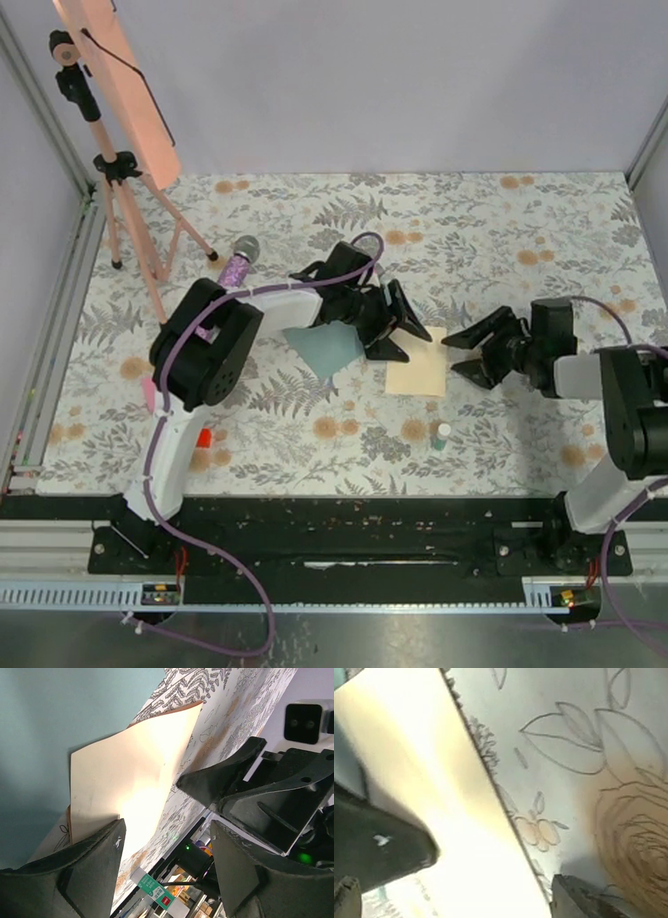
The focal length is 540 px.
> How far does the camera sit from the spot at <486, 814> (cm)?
17.0
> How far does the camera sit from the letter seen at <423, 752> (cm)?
18.3
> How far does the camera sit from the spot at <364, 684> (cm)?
19.7
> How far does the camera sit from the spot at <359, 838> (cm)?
22.9
